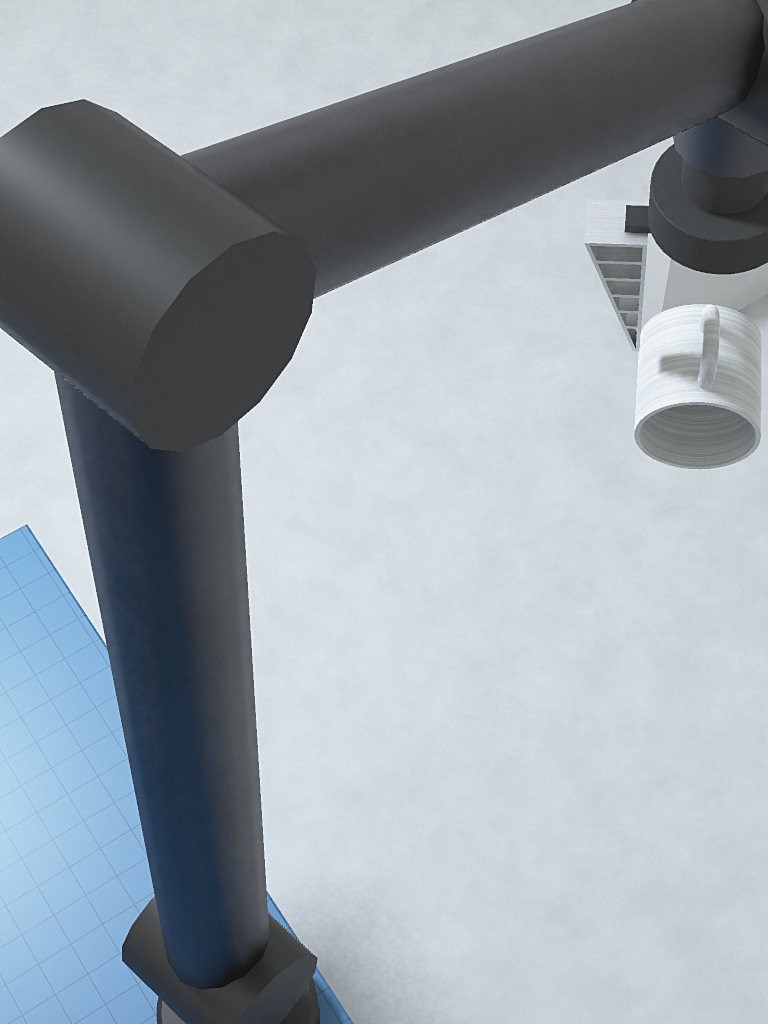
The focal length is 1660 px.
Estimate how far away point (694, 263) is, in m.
0.918
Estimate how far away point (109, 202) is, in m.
0.511
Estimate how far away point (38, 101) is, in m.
2.510
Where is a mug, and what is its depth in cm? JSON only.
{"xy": [699, 373], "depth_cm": 102.9}
